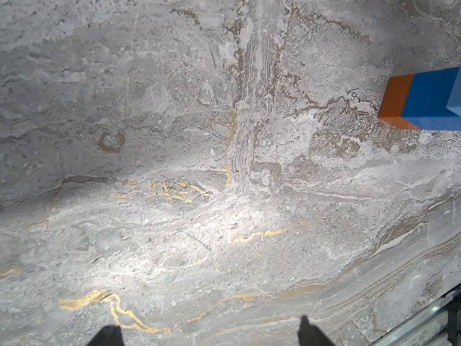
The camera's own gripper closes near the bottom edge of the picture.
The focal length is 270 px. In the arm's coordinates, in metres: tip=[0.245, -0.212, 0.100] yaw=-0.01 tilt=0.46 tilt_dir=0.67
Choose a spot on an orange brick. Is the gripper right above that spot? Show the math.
Orange brick: at (398, 87)
Spot straight below the gripper: (162, 246)
Gap right in the image: about 0.180 m
Gap up in the image: about 0.100 m
Image right, in the arm's axes = (cos(yaw), sin(yaw)) = (cos(-0.01), sin(-0.01)) = (1.000, -0.010)
Image up, in the arm's axes = (-sin(yaw), cos(yaw)) = (0.010, 1.000)
Move = gap right * image right + gap up * image up = 0.180 * (1.000, -0.010) + 0.100 * (0.010, 1.000) = (0.181, 0.098) m
Target = tip + move = (0.245, -0.212) + (0.181, 0.098) = (0.426, -0.114) m
Length of the move = sqrt(0.181^2 + 0.098^2) = 0.206 m
Lined up (within 0.02 m)? 0.206 >= 0.02, so no
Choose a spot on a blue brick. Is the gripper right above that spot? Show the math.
Blue brick: at (425, 111)
Spot straight below the gripper: (162, 246)
Gap right in the image: about 0.176 m
Gap up in the image: about 0.081 m
Image right, in the arm's axes = (cos(yaw), sin(yaw)) = (cos(-0.01), sin(-0.01)) = (1.000, -0.010)
Image up, in the arm's axes = (-sin(yaw), cos(yaw)) = (0.010, 1.000)
Move = gap right * image right + gap up * image up = 0.176 * (1.000, -0.010) + 0.081 * (0.010, 1.000) = (0.177, 0.079) m
Target = tip + move = (0.245, -0.212) + (0.177, 0.079) = (0.422, -0.133) m
Length of the move = sqrt(0.177^2 + 0.079^2) = 0.194 m
Lined up (within 0.02 m)? 0.194 >= 0.02, so no
